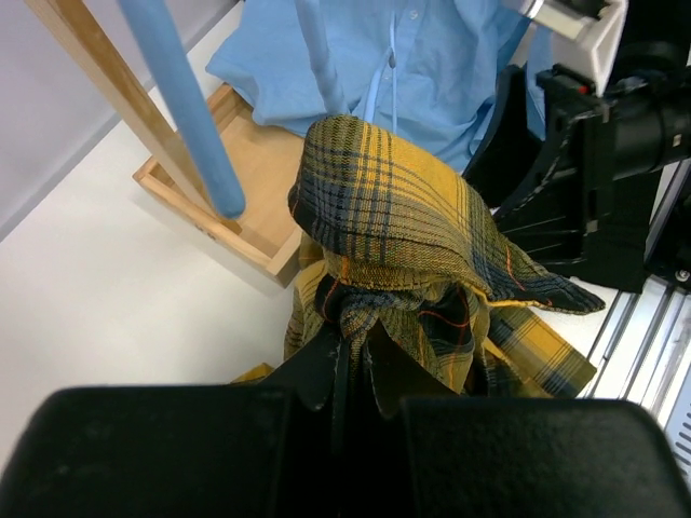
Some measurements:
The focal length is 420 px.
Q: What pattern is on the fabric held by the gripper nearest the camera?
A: Plaid
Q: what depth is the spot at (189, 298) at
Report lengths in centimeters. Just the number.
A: 51.7
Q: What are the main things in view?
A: Two garments, a wooden tray, a hanger-like rack, robot grippers
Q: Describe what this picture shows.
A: A black gripper holds a bunched-up piece of clothing above a white surface, with a blue garment, a wooden tray and another robotic gripper nearby.
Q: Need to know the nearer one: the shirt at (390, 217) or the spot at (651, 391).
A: shirt at (390, 217)
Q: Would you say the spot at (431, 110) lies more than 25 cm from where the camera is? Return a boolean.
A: true
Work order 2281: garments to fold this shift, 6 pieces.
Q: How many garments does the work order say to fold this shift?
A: 6 pieces
